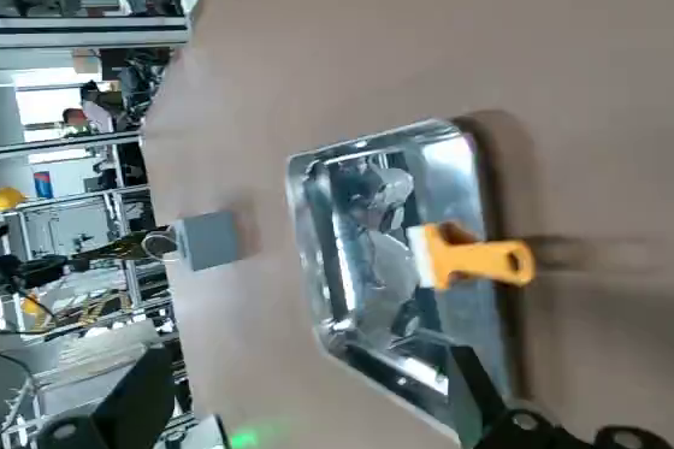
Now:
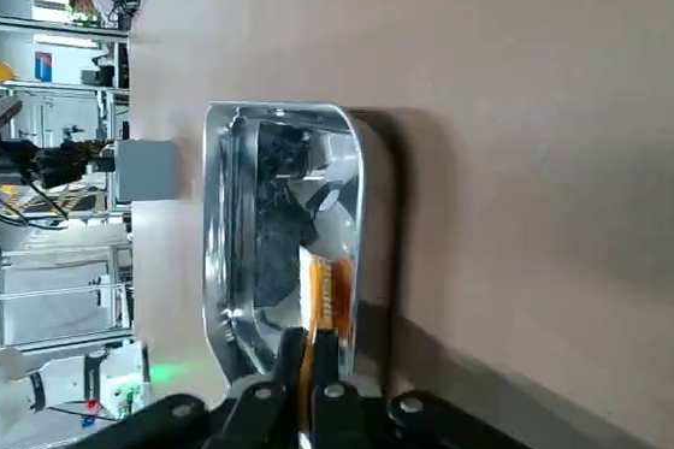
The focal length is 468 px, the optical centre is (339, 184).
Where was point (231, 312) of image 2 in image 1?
[337, 325]
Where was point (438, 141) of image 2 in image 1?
[512, 124]
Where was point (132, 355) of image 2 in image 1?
[209, 430]
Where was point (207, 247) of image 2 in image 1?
[307, 276]
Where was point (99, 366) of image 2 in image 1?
[180, 448]
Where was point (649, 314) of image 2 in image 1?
[669, 171]
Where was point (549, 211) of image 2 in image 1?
[598, 140]
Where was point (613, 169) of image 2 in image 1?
[628, 105]
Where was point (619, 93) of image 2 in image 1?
[619, 66]
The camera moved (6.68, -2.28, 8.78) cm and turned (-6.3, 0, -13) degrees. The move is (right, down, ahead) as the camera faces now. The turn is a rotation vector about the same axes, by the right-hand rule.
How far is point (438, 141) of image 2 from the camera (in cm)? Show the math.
Same point in image 1: (512, 124)
Lens distortion: small
Without the rotation = (512, 124) rotated by (6.3, 0, 13) degrees = (530, 113)
Shift in x = 530 − 438 = 92 px
Pixels from centre = 530 − 339 = 191 px
Depth = (focal length × move right − pixels from centre × move ahead) / shift = (468 × 6.68 − 191 × 8.78) / 92 = (3126.24 − 1676.98) / 92 = 1449.26 / 92 = 15.8 cm
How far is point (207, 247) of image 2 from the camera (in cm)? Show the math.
Same point in image 1: (307, 276)
Lens distortion: small
Without the rotation = (307, 276) rotated by (6.3, 0, 13) degrees = (294, 215)
Shift in x = 294 − 207 = 87 px
Pixels from centre = 294 − 339 = -45 px
Depth = (focal length × move right − pixels from centre × move ahead) / shift = (468 × 6.68 − (-45) × 8.78) / 87 = (3126.24 − (-395.1)) / 87 = 3521.34 / 87 = 40.5 cm
